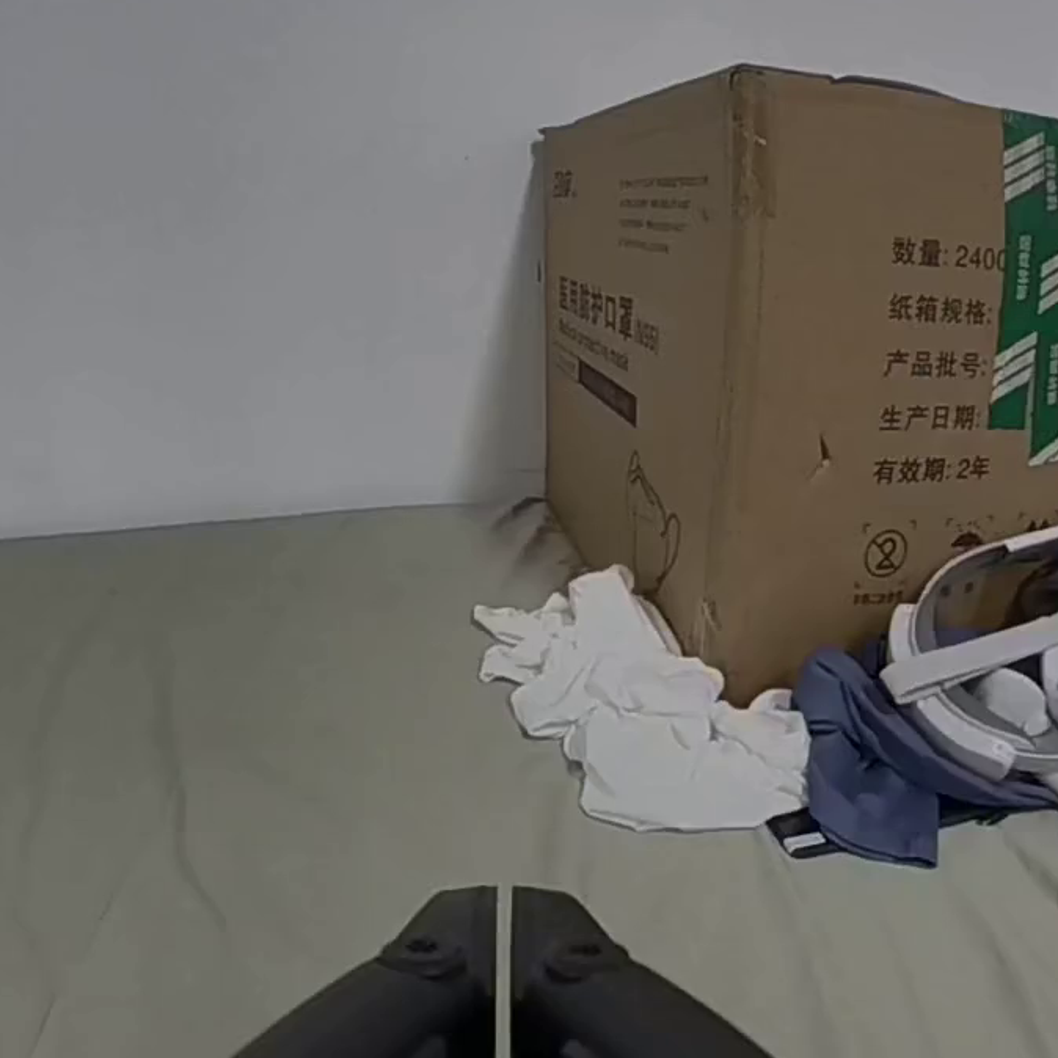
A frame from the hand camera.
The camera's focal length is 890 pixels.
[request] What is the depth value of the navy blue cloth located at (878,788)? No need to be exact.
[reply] 57 centimetres
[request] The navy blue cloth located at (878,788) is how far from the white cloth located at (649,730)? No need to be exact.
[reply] 17 centimetres
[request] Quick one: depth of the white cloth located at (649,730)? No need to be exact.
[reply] 61 centimetres
